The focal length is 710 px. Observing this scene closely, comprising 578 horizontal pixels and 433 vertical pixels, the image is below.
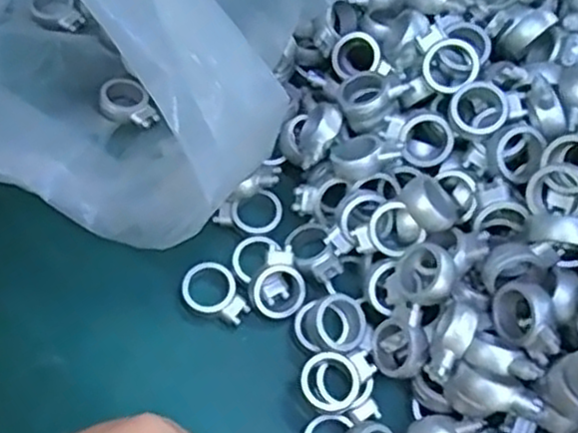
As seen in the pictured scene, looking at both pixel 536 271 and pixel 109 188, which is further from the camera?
pixel 109 188

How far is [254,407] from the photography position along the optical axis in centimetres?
32.5

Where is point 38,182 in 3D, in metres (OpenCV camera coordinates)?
(-0.120, -0.016, 0.334)

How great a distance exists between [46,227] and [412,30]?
0.667ft

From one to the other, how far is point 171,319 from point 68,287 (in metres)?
0.053

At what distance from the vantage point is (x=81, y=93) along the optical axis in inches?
14.41

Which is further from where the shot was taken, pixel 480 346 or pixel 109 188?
pixel 109 188

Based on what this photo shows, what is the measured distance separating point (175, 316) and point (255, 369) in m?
0.045

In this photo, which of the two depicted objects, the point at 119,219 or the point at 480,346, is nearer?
the point at 480,346

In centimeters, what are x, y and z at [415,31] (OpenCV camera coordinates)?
(6.1, -8.9, 34.5)

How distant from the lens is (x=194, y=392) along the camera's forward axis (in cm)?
32.9

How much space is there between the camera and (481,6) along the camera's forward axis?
0.354 metres

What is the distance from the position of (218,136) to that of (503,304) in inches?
5.49

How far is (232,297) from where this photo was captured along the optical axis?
33.4 cm

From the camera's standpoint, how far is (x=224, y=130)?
0.888 ft

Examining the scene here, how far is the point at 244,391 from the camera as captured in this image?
32.8cm

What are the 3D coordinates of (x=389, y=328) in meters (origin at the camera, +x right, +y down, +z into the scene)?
(0.045, 0.050, 0.318)

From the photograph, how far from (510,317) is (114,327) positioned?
0.179 m

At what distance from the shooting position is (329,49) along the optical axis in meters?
0.373

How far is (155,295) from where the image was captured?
337 mm

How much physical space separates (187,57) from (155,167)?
10.6 cm
